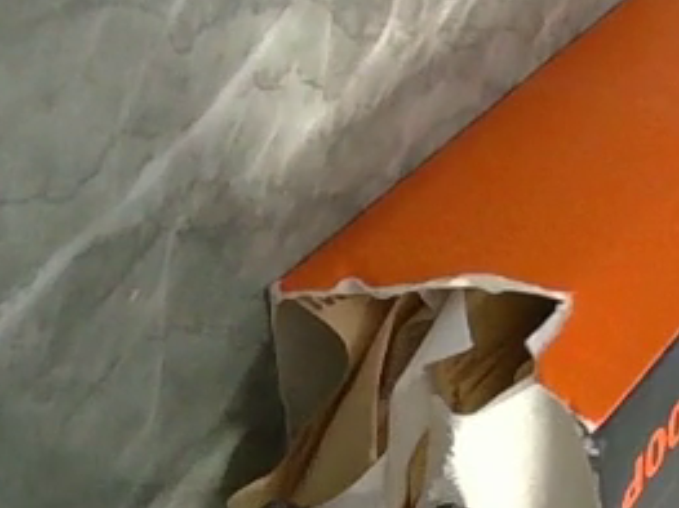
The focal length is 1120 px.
Q: what is distance between pixel column 254, row 176 and pixel column 543, row 21
(a) 7.6 centimetres (b) 3.8 centimetres
A: a
Q: What's farther from the viewpoint: pixel column 440, row 457 or pixel column 471, row 230?
(a) pixel column 471, row 230 (b) pixel column 440, row 457
A: a
Q: Compare pixel column 543, row 21 with pixel column 401, row 305: which one is closer to the camera?
(a) pixel column 401, row 305 (b) pixel column 543, row 21
A: a
Q: dist pixel column 626, row 501 to pixel column 499, row 99?
(a) 4.7 centimetres (b) 13.4 centimetres (c) 7.9 centimetres
A: c
Q: How far from pixel column 401, row 305 is pixel column 471, row 230?
A: 2.0 centimetres
Q: Which of pixel column 626, row 501 and pixel column 499, row 99 is the camera farther from?
(a) pixel column 499, row 99 (b) pixel column 626, row 501
A: a
Q: Can you tell how far pixel column 254, row 176 is from the camera?
(a) 9.7 centimetres (b) 32.8 centimetres (c) 14.6 centimetres (d) 21.9 centimetres
A: c
